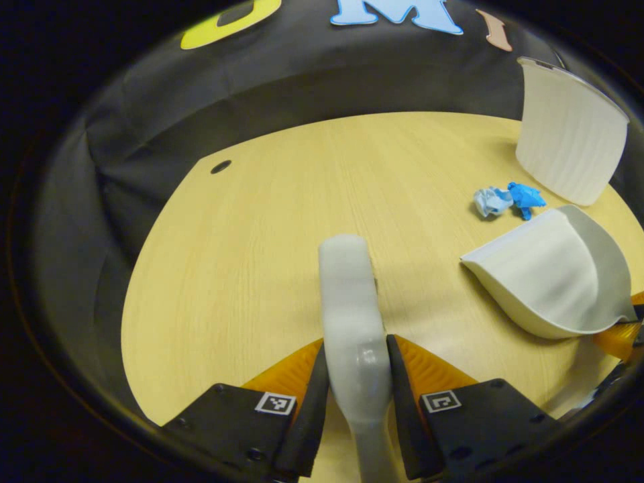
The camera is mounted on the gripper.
Of the point at [355, 118] and the point at [433, 373], the one sitting further away is the point at [355, 118].
The camera sees the point at [373, 217] at a depth of 24.3 cm.
The distance of the point at [433, 373] from the point at [514, 122] is about 86.1 cm.
The camera's distance to the point at [413, 115] is greater than its distance to the point at [299, 194] by 14.4 cm.
